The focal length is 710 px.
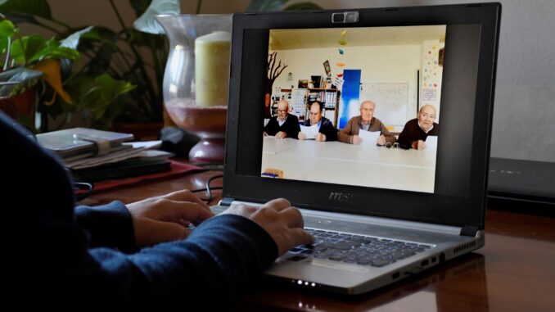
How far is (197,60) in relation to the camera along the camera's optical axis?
144 centimetres

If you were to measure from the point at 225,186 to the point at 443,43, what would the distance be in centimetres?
37

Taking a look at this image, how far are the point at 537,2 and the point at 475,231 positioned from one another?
0.74 m

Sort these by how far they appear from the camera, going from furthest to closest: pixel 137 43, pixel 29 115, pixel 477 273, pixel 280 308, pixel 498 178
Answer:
1. pixel 137 43
2. pixel 29 115
3. pixel 498 178
4. pixel 477 273
5. pixel 280 308

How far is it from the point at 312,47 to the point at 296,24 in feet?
0.15

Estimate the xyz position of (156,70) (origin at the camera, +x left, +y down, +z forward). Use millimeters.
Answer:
(328, -231, 1919)

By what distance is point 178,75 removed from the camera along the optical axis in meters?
1.48

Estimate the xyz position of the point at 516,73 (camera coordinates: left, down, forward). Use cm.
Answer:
(-49, -17, 144)

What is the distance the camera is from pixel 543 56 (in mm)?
1407

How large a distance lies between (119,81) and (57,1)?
0.37 metres

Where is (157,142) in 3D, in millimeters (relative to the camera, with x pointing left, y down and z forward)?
(246, -27, 1448)

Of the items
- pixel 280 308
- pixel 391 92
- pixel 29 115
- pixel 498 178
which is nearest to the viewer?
pixel 280 308

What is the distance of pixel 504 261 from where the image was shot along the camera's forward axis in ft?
2.67

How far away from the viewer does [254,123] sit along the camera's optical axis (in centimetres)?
103

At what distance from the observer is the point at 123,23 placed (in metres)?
1.93

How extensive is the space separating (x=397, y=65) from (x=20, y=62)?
2.77 feet

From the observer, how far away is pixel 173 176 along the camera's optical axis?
134 centimetres

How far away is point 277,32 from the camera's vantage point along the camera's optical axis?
1.02m

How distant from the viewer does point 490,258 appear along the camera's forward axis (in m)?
0.83

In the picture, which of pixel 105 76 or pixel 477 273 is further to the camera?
pixel 105 76

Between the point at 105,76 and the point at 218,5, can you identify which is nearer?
the point at 105,76

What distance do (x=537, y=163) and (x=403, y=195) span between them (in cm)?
46

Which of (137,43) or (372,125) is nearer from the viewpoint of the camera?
(372,125)
